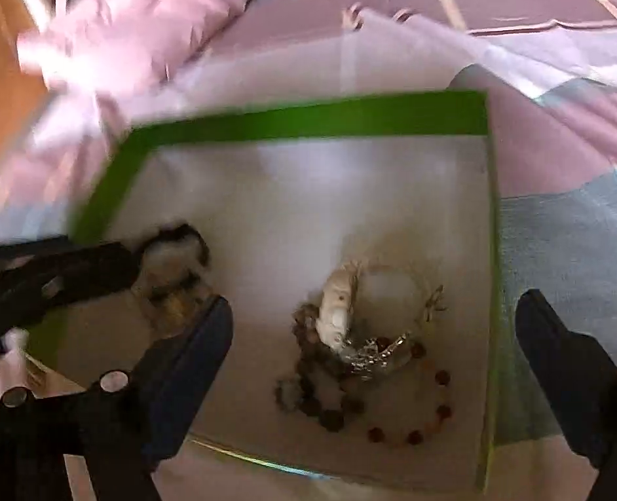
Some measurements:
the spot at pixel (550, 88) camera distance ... 0.254 metres
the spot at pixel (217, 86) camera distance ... 0.442 metres
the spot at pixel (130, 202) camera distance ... 0.312 metres
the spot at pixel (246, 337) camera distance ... 0.251 metres
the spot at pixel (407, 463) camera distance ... 0.181 metres
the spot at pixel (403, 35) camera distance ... 0.341 metres
